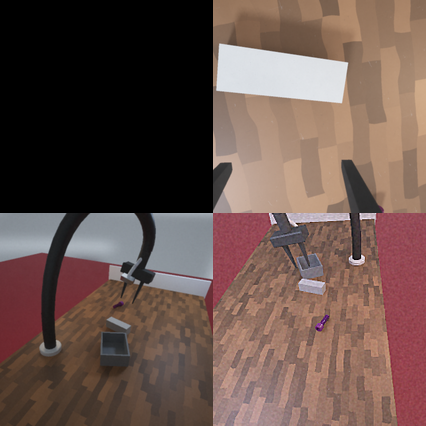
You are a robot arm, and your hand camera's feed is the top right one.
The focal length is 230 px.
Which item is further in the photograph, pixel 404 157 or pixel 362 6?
pixel 404 157

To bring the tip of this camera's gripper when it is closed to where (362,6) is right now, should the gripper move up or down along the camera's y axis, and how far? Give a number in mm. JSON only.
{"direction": "up", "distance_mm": 152}

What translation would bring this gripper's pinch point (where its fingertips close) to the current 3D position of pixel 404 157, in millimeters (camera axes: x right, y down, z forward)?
(141, 43, 208)

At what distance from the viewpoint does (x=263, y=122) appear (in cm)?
26.9

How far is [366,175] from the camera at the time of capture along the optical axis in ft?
1.05

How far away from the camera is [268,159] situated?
27.9 centimetres

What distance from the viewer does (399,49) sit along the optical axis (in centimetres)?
29.6

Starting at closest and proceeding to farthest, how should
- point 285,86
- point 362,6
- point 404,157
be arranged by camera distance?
point 285,86 → point 362,6 → point 404,157

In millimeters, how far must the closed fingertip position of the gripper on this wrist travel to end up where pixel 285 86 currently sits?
116

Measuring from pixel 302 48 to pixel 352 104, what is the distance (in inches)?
3.74

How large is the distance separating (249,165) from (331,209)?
0.432 feet

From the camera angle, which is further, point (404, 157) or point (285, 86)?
point (404, 157)

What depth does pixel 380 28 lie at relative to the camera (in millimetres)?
284

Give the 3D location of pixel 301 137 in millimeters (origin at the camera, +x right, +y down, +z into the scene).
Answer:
(-23, 39, 285)

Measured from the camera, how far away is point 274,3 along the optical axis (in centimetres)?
24.8

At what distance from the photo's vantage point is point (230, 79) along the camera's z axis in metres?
0.21

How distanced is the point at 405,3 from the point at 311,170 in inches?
9.65

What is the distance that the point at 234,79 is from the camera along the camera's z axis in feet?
0.69

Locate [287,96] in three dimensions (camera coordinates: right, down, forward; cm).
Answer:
(-3.2, -1.1, 22.7)

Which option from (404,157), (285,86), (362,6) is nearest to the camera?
(285,86)

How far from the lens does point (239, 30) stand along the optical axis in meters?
0.24

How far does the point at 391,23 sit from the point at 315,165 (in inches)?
8.15

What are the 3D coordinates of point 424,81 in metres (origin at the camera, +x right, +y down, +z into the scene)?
(0.145, -0.034, 0.315)

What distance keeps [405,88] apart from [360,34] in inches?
3.83

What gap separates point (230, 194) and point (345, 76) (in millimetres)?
200
